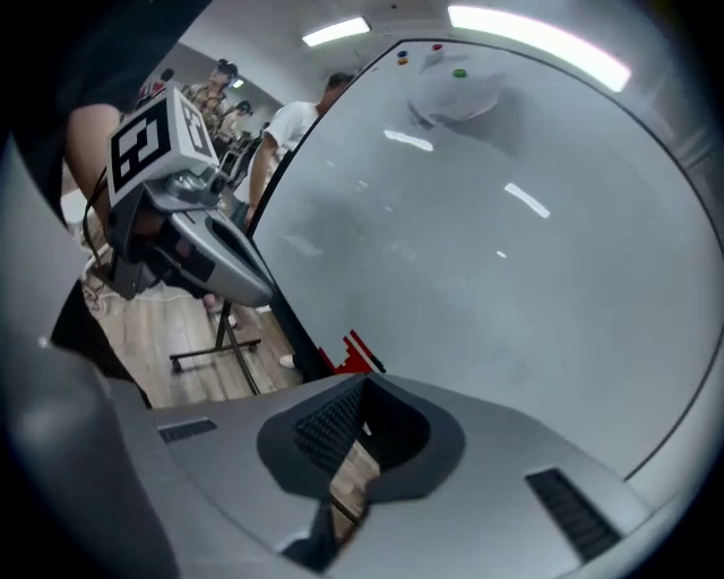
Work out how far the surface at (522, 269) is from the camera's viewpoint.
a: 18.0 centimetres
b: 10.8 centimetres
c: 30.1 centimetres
a
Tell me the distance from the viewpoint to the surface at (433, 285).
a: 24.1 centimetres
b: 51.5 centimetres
a
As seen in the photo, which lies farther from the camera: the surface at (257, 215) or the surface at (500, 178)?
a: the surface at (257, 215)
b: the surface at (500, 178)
a
